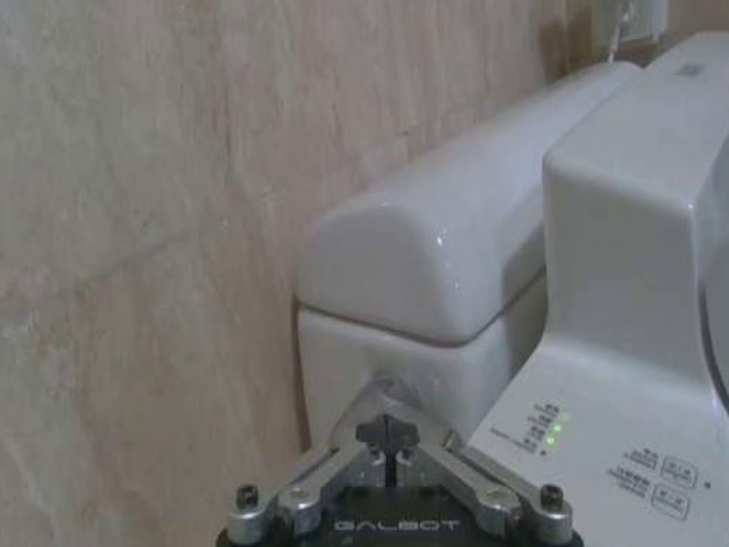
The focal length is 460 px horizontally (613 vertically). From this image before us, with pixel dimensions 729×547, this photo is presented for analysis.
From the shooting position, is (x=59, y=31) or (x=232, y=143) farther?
(x=232, y=143)

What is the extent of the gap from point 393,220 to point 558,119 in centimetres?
19.0

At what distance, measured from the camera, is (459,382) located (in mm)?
255

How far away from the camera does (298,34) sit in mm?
388

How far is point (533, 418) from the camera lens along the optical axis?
20.2 cm

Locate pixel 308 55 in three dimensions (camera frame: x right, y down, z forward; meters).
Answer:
(-0.048, -0.141, 0.395)

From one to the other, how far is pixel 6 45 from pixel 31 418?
15.5cm

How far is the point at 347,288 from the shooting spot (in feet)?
1.001

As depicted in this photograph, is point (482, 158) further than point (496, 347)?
Yes

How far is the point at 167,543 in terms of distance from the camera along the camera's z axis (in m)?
0.307

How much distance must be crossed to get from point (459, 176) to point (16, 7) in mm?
265

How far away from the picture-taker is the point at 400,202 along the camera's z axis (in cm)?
27.7

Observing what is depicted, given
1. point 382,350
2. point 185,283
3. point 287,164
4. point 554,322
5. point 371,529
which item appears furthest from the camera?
point 287,164

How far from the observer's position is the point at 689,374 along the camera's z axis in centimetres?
19.7

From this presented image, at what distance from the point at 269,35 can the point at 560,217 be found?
255 mm

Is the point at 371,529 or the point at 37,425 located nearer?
the point at 371,529

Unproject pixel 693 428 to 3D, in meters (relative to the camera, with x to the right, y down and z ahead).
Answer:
(0.138, 0.049, 0.186)

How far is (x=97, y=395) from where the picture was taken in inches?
10.98

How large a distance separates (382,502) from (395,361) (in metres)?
0.143

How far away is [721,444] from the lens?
180 mm

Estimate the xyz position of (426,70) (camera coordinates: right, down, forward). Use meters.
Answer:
(0.069, -0.170, 0.513)

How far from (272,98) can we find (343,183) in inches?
3.56

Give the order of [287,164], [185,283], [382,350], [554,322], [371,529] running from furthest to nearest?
[287,164] → [185,283] → [382,350] → [554,322] → [371,529]
